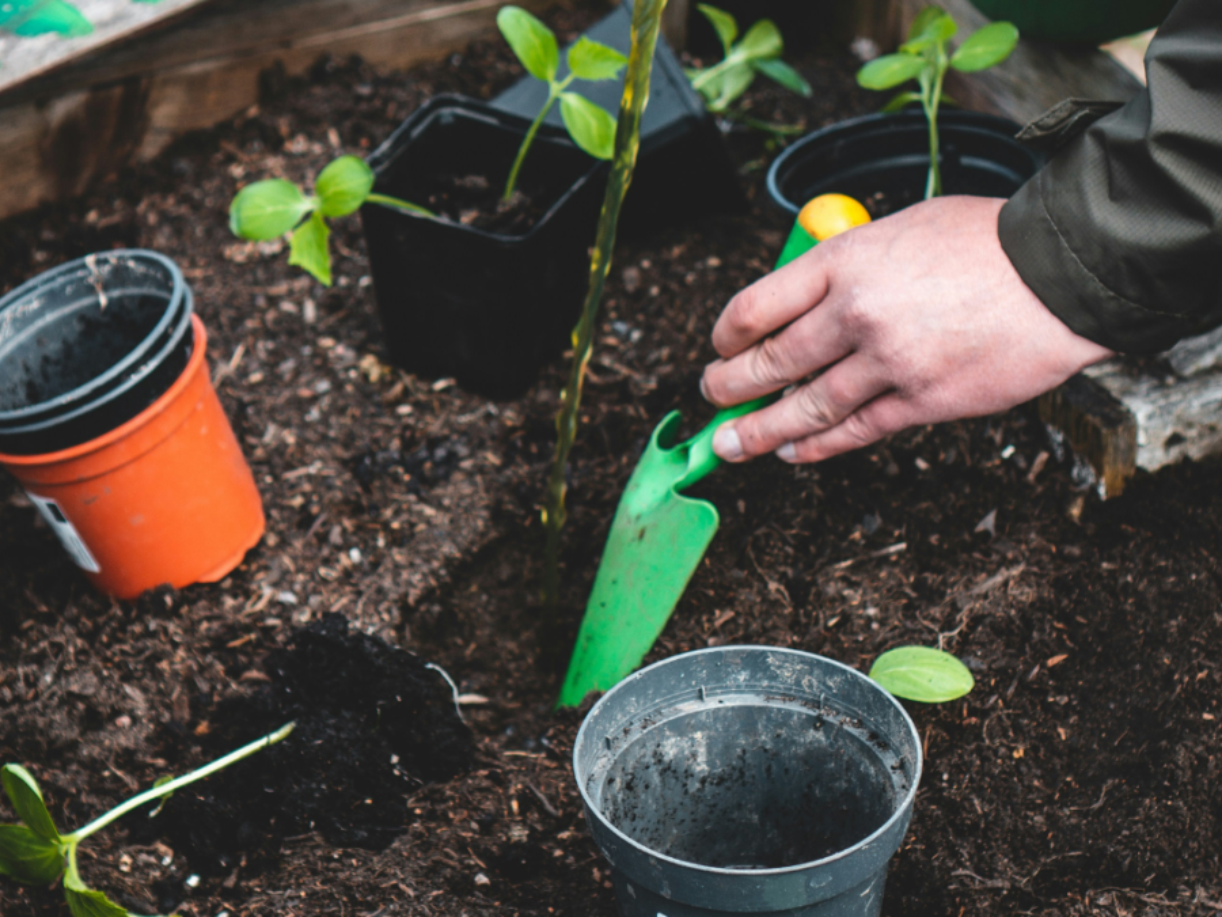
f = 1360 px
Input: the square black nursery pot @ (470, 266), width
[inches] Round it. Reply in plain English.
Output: About 4 in, judging by the image.
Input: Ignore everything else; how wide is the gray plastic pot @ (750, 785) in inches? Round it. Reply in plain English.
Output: 5 in
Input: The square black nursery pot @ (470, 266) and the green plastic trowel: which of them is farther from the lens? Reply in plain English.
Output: The square black nursery pot is the farther one.
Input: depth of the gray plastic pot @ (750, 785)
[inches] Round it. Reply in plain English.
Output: I'd say 19 in.
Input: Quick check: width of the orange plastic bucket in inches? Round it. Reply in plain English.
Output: Maybe 4 in.
